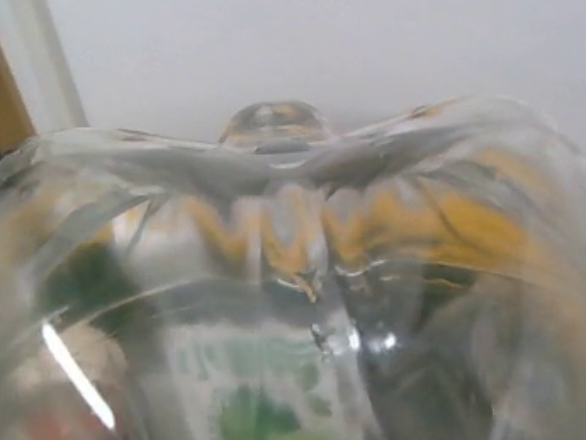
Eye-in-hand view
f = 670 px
Operator: Tell me which of the surface at (x=569, y=140) and the surface at (x=202, y=129) sits nearer to the lens.
Robot: The surface at (x=569, y=140), I think.
Operator: Tell me which of the surface at (x=340, y=63) and the surface at (x=546, y=12) sits nearer to the lens.
Robot: The surface at (x=546, y=12), I think.
Operator: Tell me which of the surface at (x=14, y=45) and the surface at (x=350, y=21) sits nearer to the lens.
Robot: The surface at (x=350, y=21), I think.
Operator: how far away is the surface at (x=11, y=16) from the camera in this shot
Robot: Close to 540 mm.
